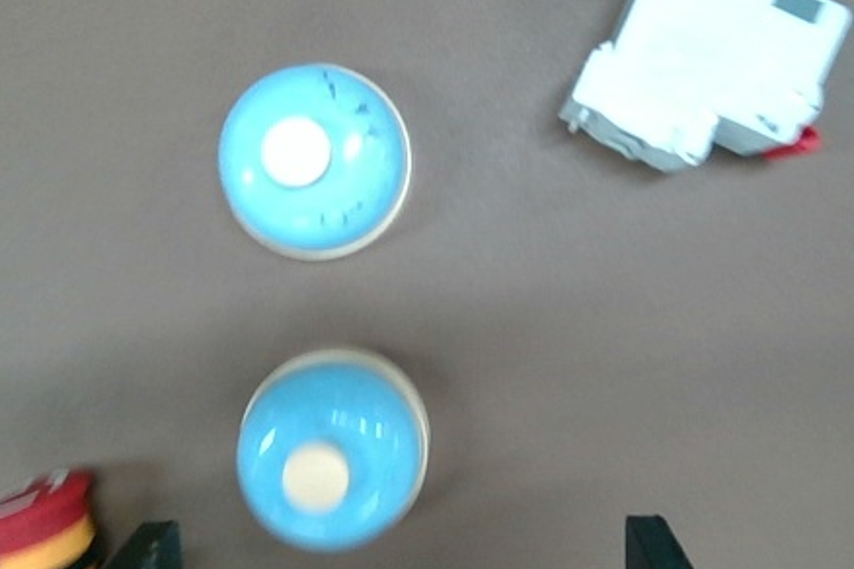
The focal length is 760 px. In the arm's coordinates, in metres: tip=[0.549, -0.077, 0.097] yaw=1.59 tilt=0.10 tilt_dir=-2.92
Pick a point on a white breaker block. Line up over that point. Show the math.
White breaker block: at (718, 55)
Going straight down, the gripper lands at: (421, 439)
Error right in the picture ≈ 0.091 m
Error up in the picture ≈ 0.117 m
Picture right, in the arm's axes = (cos(yaw), sin(yaw)) = (cos(1.59), sin(1.59)) = (-0.019, 1.000)
Picture up, in the arm's axes = (-sin(yaw), cos(yaw)) = (-1.000, -0.019)
Move = error right × picture right + error up × picture up = 0.091 × (-0.019, 1.000) + 0.117 × (-1.000, -0.019) = (-0.119, 0.089) m
Target = tip + move = (0.549, -0.077) + (-0.119, 0.089) = (0.430, 0.012) m
Length of the move = √((-0.119)² + 0.089²) = 0.149 m
Lined up already (within 0.02 m)? 0.149 ≥ 0.02, so no
